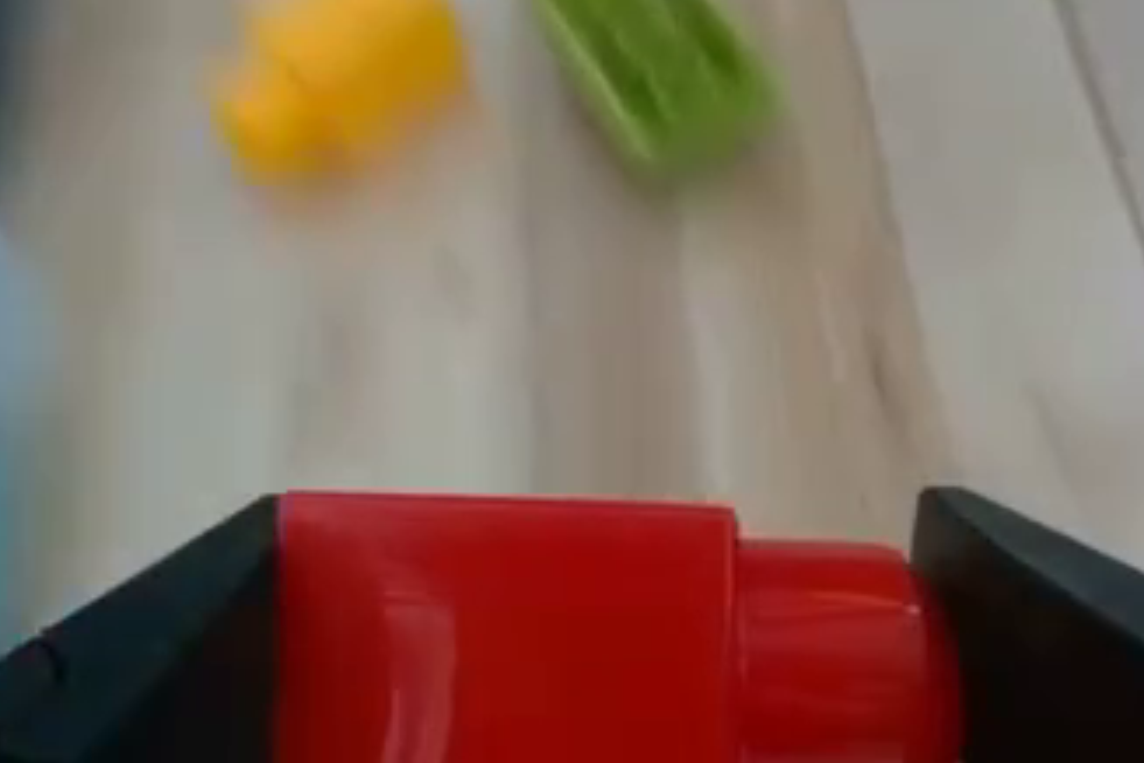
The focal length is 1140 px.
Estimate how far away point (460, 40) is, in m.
0.27
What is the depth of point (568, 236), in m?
0.25
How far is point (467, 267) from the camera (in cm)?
25.0
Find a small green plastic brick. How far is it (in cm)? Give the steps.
Location: (655, 54)
Edge pixels: (578, 94), (715, 2)
Span in pixels = sqrt((715 - 578)**2 + (94 - 2)**2) = 165 px
Real span ~ 3.6 cm
Depth = focal length * real span / span in pixels = 1140 * 3.6 / 165 = 24.9 cm
